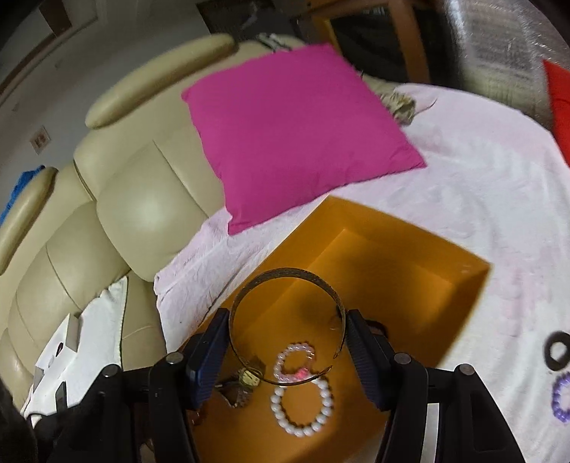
For this image, determine the depth of point (224,63).
565 mm
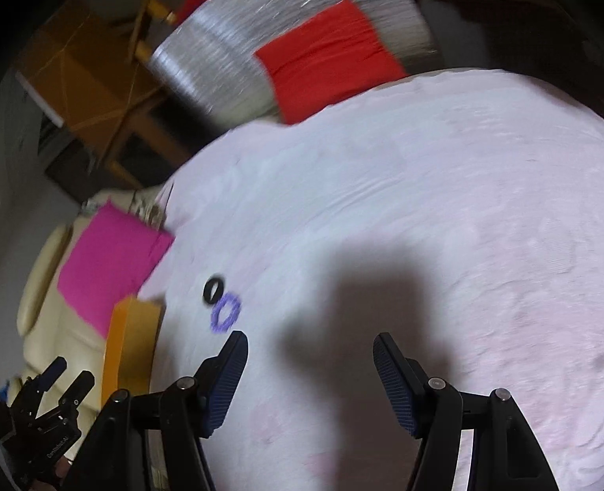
For this image, determine the depth of point (398,403).
70 mm
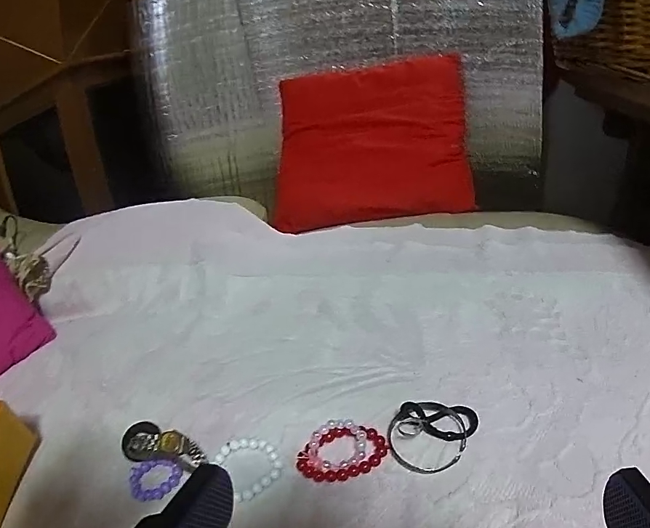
For this image, determine the depth of point (279,213).
907 mm
